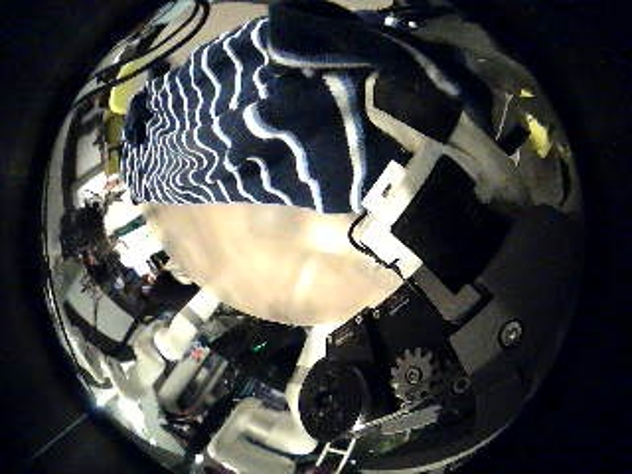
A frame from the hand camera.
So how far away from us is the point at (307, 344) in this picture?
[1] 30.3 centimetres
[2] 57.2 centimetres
[1]
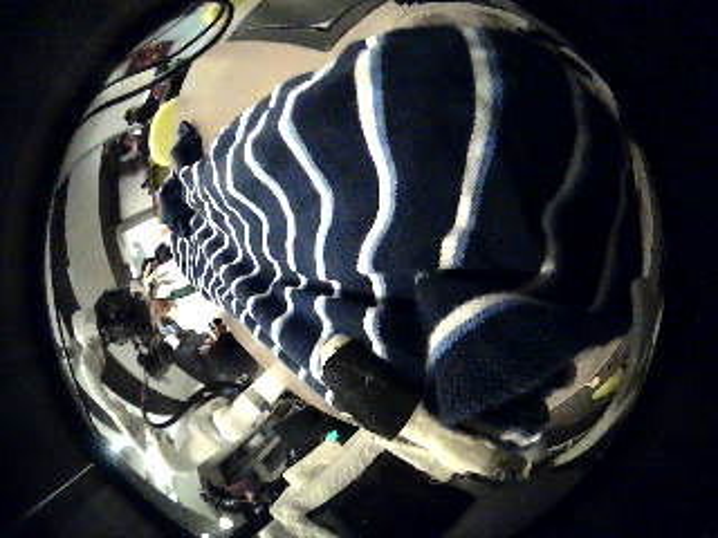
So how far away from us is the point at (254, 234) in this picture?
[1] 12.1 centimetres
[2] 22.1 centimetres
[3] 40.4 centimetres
[1]
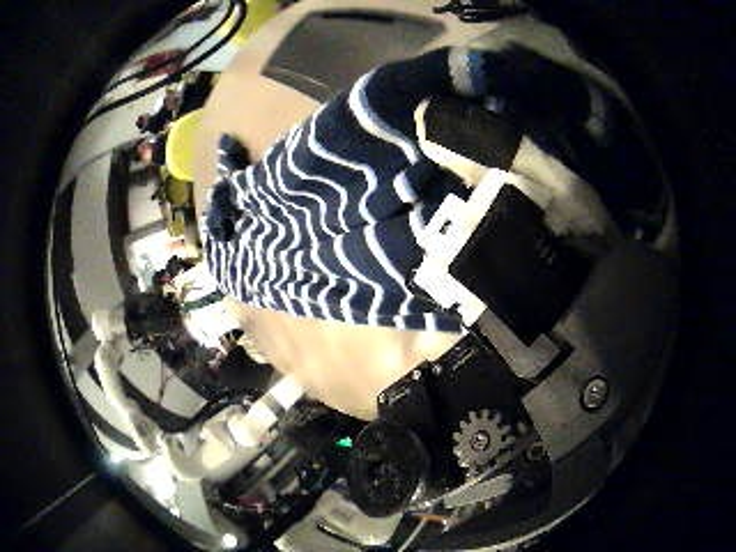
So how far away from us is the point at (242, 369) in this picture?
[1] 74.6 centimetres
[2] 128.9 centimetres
[2]
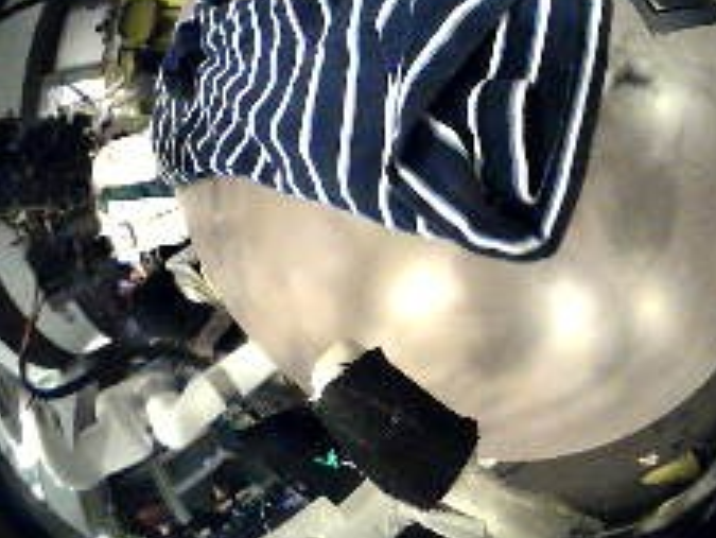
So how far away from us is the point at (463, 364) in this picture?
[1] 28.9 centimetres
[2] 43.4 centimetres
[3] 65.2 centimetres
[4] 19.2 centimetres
[4]
